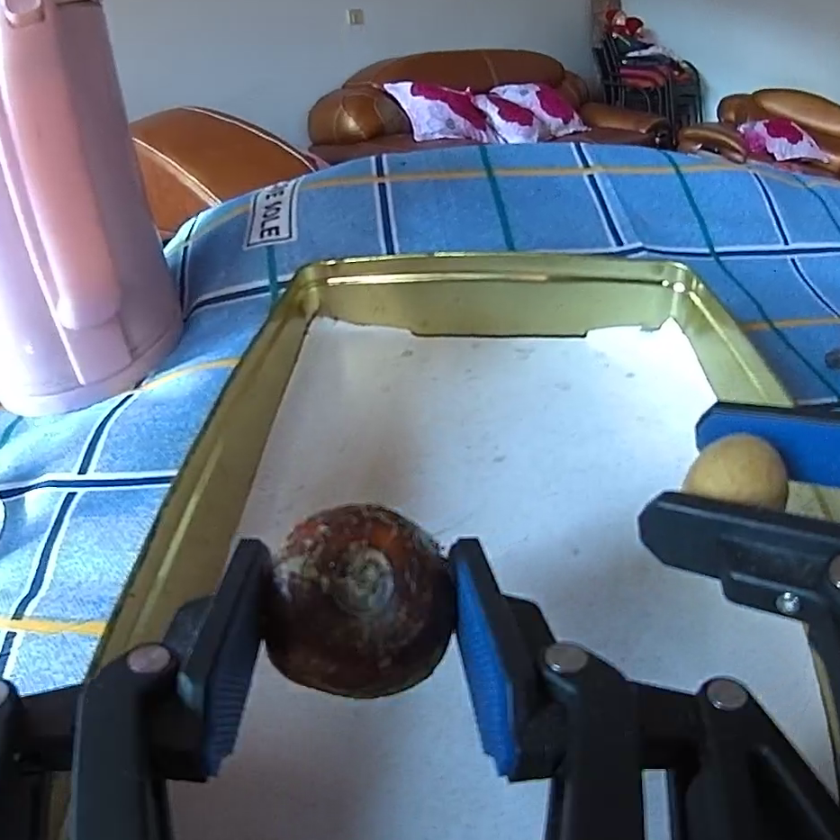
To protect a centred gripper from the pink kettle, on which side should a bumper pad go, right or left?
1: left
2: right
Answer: 1
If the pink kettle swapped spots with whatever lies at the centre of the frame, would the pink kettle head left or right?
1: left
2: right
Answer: 2
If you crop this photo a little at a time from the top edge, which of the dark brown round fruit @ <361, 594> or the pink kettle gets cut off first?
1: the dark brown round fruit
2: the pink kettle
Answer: 2
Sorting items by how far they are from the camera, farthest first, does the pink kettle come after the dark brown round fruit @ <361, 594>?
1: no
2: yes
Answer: 1
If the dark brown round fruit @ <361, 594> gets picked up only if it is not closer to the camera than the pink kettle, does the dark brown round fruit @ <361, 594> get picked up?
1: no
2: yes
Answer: 1
